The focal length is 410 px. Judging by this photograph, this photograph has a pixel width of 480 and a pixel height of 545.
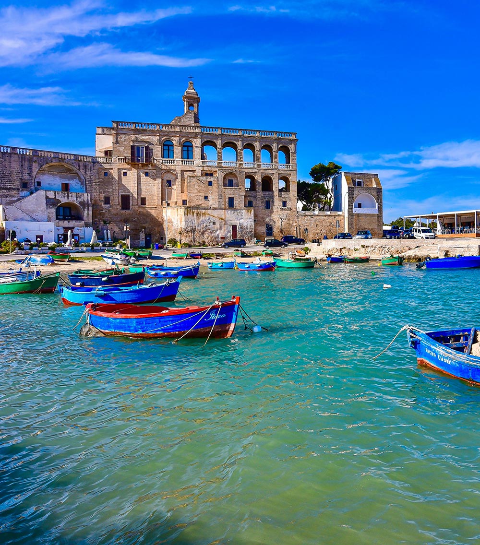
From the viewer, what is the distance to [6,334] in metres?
13.6

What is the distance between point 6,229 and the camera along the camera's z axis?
4081 centimetres

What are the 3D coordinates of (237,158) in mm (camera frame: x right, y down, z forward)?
(-294, -15520, 55375)

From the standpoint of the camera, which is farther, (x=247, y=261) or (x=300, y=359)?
(x=247, y=261)

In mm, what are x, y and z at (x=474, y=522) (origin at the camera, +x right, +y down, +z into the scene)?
(2527, 2697, 4383)

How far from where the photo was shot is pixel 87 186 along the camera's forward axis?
163 ft

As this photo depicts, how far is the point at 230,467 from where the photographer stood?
215 inches

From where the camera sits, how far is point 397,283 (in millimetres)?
25984

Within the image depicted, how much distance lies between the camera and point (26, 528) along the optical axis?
4.40 meters

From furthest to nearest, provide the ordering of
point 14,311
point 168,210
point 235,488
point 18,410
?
point 168,210 > point 14,311 > point 18,410 > point 235,488

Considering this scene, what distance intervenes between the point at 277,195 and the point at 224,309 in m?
45.9

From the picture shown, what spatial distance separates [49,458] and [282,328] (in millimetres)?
9063

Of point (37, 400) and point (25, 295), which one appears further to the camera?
point (25, 295)

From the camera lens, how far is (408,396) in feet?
25.4

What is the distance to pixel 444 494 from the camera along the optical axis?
4844mm

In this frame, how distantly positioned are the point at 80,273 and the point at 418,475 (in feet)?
74.8

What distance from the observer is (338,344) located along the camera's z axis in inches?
462

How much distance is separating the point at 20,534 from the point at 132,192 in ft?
164

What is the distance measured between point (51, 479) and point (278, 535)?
3.04m

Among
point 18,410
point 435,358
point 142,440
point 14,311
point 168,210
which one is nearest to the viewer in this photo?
point 142,440

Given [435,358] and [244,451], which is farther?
[435,358]

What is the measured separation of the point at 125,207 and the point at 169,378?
45.5m

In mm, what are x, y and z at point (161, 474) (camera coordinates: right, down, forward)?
(-1036, 2648, 5336)
